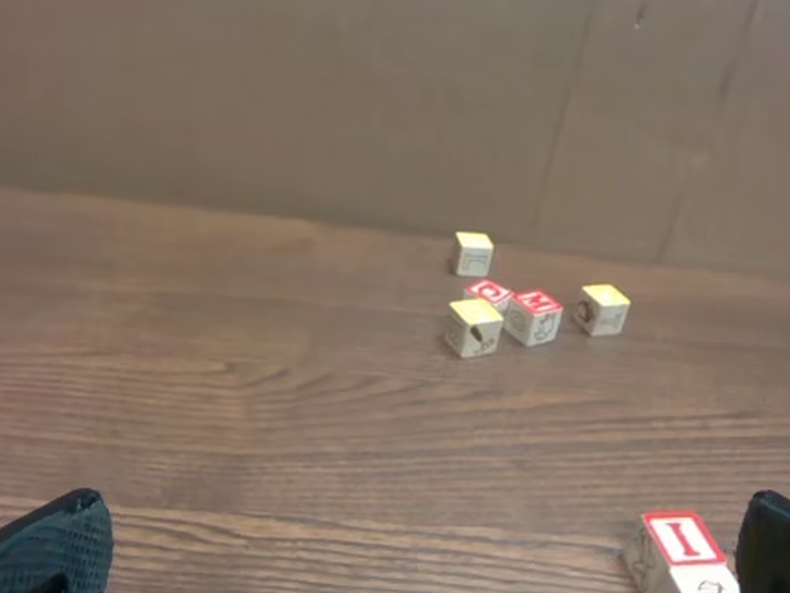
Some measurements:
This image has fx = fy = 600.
gripper lateral delta to the pale block at (534, 310) = Right 88 millimetres
fingers to the pale block at (534, 310) forward along the gripper's pointing direction = 333 millimetres
